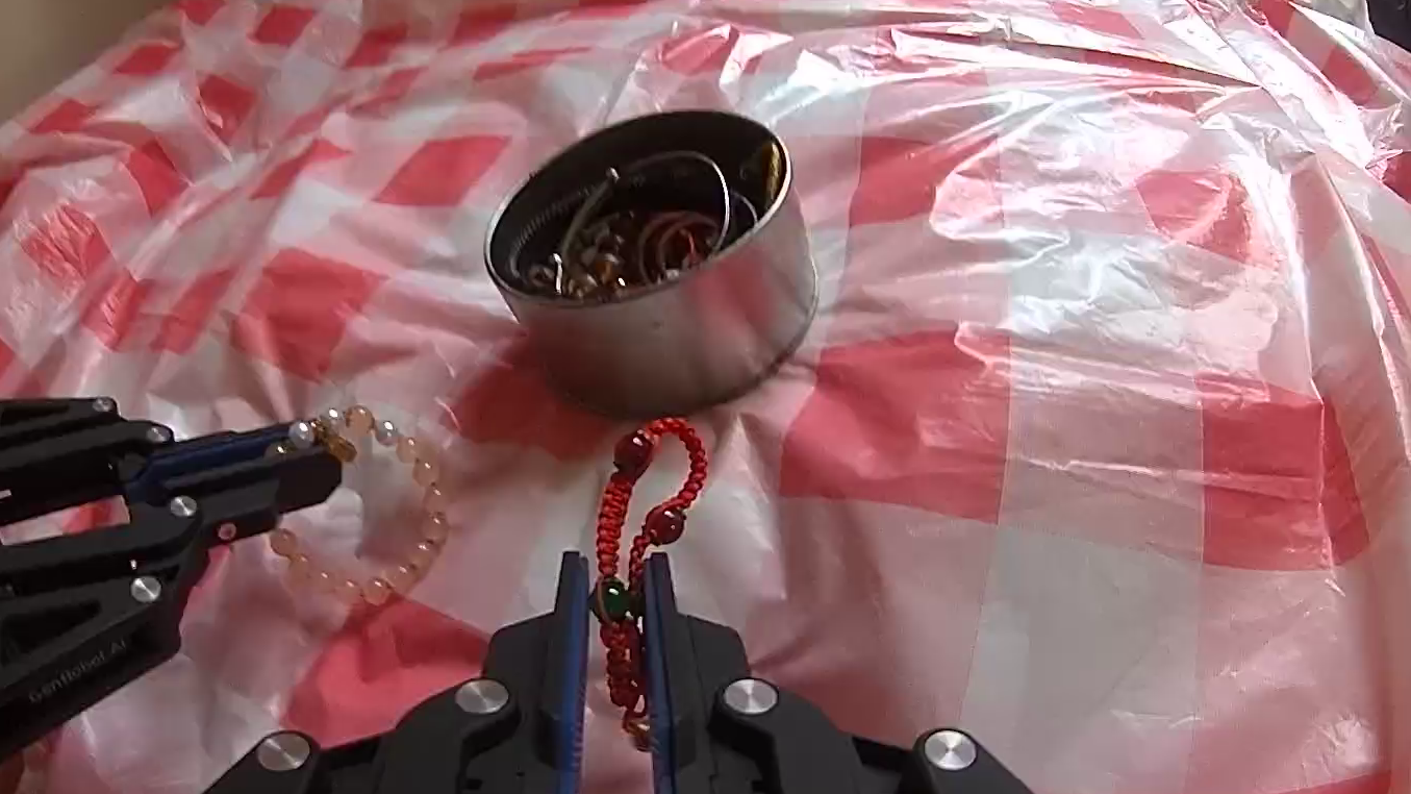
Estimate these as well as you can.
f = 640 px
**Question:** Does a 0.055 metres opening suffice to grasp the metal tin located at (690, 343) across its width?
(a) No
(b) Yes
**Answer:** (a)

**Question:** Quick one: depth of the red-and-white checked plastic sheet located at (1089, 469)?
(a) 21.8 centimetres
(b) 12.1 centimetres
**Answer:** (b)

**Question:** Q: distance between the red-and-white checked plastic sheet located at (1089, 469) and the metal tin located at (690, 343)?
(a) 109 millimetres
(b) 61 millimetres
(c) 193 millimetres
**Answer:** (a)

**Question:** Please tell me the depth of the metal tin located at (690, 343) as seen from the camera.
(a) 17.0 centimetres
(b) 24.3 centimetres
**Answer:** (a)

